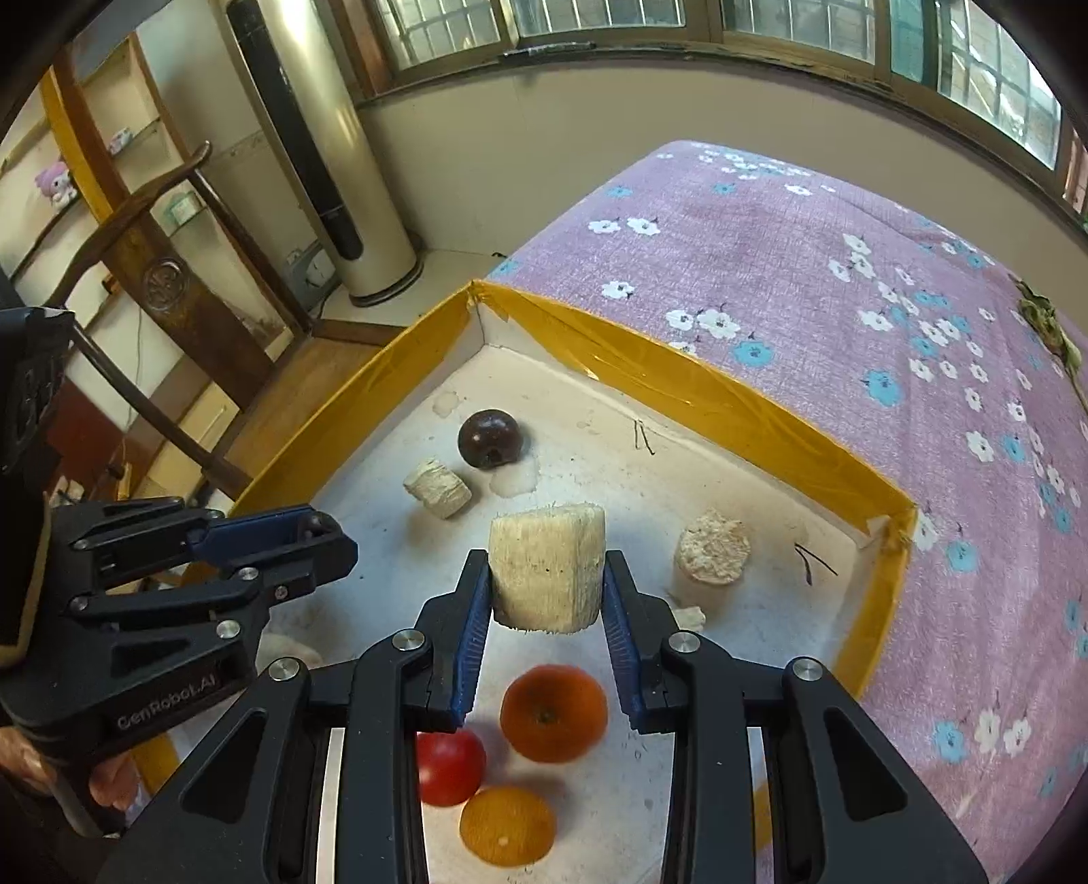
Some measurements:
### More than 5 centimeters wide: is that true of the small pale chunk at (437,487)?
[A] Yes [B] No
[B]

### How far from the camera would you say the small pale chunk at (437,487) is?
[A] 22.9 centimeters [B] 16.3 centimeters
[B]

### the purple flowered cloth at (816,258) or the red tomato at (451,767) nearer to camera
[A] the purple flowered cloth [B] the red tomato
[B]

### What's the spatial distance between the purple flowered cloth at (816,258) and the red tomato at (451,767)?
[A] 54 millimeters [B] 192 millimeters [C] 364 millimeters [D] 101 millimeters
[C]

